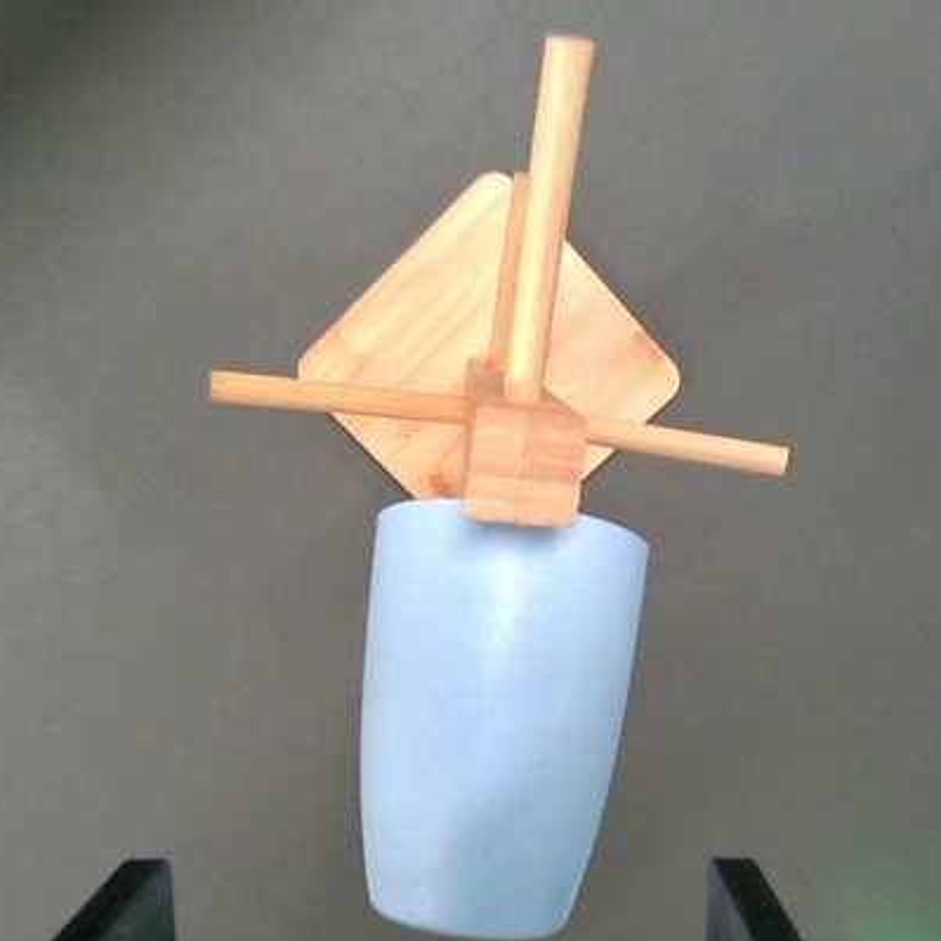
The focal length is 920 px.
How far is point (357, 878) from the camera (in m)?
0.61
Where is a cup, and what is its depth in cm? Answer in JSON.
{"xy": [501, 626], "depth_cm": 22.5}
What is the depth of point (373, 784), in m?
0.24
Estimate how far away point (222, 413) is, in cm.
53.1
